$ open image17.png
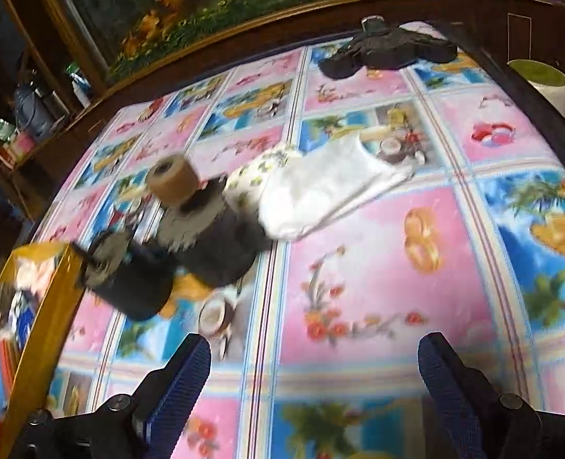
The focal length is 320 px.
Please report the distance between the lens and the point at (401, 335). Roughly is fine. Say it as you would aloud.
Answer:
Thirteen centimetres.
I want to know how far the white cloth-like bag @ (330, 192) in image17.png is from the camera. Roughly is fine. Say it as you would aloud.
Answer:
Eighteen centimetres.
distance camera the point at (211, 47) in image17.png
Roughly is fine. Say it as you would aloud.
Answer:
One hundred nine centimetres.
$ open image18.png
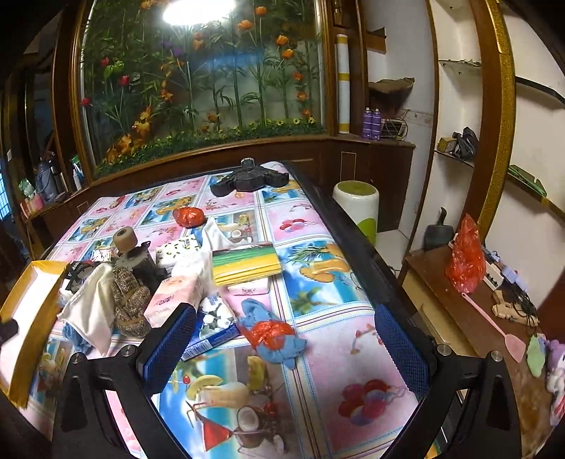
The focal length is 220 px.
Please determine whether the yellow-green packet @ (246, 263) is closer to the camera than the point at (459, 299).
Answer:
Yes.
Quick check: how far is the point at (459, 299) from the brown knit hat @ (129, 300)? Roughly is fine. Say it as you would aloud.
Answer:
One hundred two centimetres.
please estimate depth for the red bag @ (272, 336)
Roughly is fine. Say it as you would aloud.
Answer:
Nineteen centimetres.
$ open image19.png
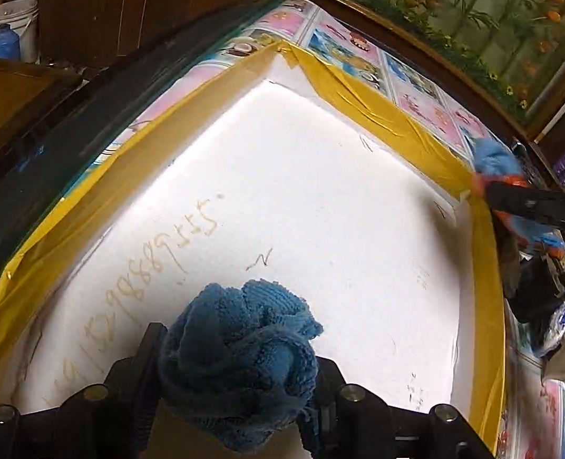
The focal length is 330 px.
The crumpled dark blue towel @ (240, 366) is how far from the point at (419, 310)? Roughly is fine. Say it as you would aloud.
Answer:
Fifteen centimetres.
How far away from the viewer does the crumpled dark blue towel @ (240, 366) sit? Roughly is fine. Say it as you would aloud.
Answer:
Eight centimetres.
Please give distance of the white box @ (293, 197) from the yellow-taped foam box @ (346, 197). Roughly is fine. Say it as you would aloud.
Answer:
Four centimetres.
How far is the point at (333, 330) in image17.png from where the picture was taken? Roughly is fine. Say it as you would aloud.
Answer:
Fourteen centimetres.
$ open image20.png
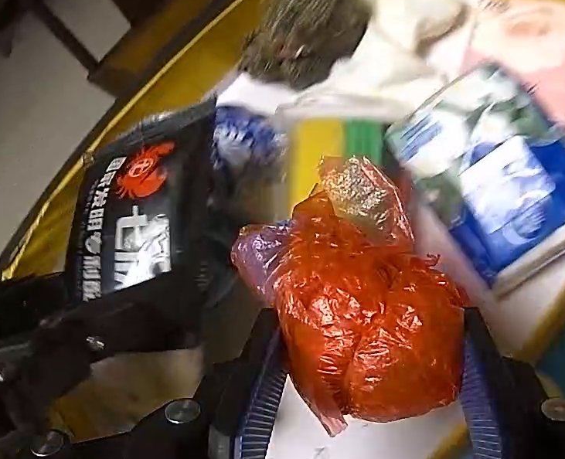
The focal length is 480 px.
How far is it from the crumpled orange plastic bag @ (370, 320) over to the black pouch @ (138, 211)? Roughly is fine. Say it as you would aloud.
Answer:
Nine centimetres.
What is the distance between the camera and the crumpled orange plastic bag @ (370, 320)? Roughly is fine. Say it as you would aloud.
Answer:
Eleven centimetres.
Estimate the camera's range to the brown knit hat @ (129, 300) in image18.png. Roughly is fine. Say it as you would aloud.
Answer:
Nineteen centimetres.
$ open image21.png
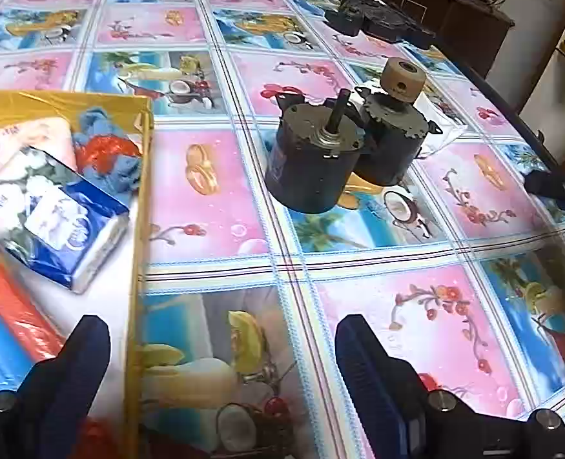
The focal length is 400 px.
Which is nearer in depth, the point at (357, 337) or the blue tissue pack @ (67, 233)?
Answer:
The point at (357, 337).
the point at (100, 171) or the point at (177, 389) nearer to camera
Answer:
The point at (177, 389).
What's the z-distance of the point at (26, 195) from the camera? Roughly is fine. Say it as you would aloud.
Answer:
Seventeen centimetres.
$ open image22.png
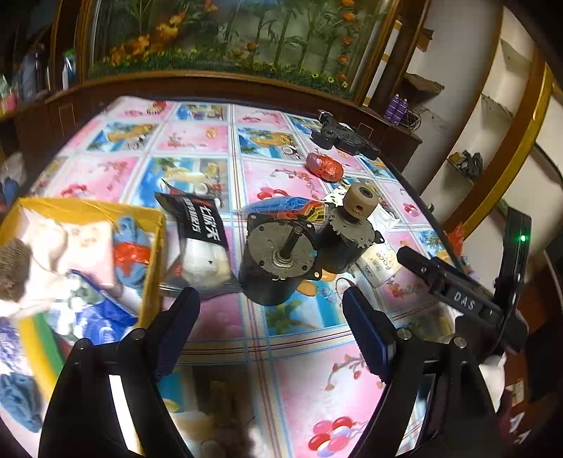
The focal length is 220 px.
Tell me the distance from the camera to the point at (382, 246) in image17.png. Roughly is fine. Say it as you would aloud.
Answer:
Sixteen centimetres.
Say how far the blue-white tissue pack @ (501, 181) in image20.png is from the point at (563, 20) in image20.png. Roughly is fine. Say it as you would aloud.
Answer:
Ten centimetres.
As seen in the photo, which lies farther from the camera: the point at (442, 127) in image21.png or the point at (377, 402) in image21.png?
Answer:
The point at (442, 127) in image21.png.
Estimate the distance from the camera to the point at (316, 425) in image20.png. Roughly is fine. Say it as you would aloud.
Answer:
Seventeen centimetres.
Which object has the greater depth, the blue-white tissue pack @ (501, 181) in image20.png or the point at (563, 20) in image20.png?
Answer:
The point at (563, 20) in image20.png.
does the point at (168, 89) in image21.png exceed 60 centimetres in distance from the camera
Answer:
No.
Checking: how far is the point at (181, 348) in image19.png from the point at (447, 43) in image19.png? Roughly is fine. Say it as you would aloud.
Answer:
One hundred forty-nine centimetres.
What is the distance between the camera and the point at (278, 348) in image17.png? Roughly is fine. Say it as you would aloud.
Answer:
Fourteen centimetres.
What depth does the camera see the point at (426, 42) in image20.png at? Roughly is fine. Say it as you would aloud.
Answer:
Twenty-three centimetres.
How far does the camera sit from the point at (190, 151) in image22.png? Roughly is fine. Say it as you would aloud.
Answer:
Thirty-two centimetres.
